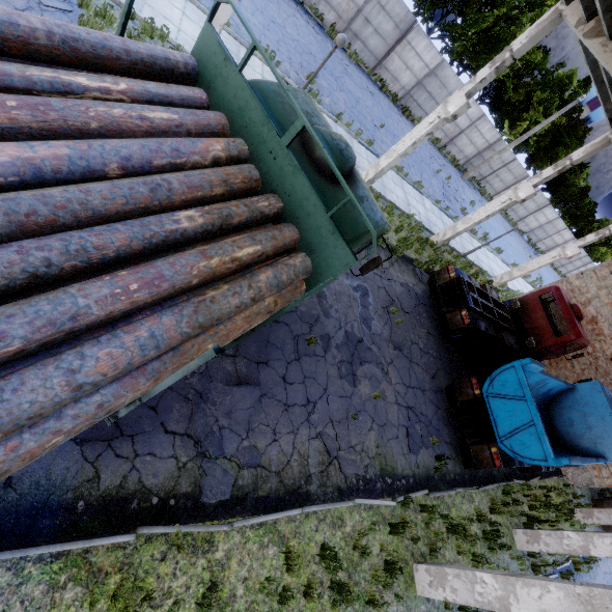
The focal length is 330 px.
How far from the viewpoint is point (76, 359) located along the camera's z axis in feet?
6.95

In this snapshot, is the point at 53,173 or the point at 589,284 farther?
the point at 589,284

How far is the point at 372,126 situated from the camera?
1852cm

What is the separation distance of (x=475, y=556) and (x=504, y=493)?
3388 mm

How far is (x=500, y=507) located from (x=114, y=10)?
61.5ft

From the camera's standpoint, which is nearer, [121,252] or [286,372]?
[121,252]

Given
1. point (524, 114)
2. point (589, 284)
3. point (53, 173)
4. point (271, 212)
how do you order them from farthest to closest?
point (524, 114) → point (589, 284) → point (271, 212) → point (53, 173)

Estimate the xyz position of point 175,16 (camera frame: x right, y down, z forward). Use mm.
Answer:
(-4031, -9008, 10476)

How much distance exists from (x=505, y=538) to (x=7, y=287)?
14.6 metres

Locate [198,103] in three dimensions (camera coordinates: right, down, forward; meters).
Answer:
(-1.22, -2.30, 3.82)

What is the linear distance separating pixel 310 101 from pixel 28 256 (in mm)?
5017

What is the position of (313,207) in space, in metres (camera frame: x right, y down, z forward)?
(0.10, -1.17, 3.98)

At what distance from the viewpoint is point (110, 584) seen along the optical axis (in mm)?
4441

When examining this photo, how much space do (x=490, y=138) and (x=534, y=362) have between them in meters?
24.6

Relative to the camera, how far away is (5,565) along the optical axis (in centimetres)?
395

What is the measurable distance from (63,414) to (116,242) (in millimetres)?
1247

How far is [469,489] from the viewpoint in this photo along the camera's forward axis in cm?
1040

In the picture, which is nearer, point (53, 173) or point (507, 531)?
point (53, 173)

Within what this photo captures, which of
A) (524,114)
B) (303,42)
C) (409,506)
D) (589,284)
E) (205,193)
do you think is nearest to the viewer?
(205,193)

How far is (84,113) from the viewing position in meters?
2.75

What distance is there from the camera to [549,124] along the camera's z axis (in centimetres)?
2880

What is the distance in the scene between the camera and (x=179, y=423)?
5.79 m

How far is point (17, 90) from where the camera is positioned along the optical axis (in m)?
2.57
